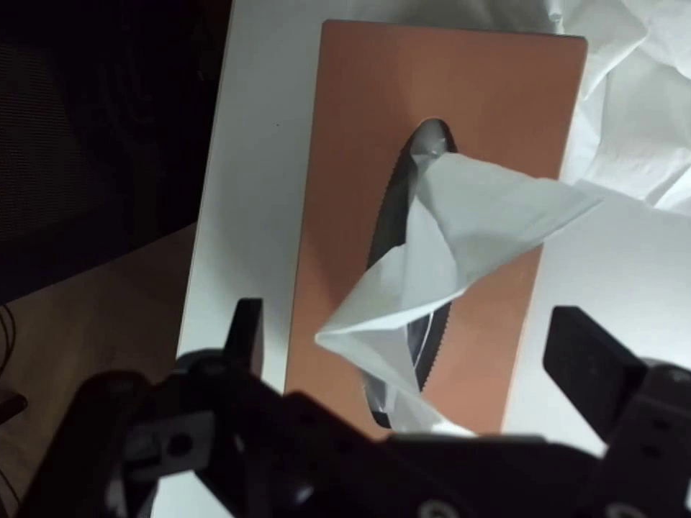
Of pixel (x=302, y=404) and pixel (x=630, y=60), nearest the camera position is pixel (x=302, y=404).
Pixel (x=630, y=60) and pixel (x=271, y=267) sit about 10.6 in from each other.
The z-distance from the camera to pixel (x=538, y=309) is 14.8 in.
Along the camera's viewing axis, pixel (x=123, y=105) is 19.1 in out.
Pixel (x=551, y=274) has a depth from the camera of 14.5 in.
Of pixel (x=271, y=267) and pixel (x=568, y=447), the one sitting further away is pixel (x=271, y=267).
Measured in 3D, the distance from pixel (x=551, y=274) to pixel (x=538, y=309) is 1.0 in.
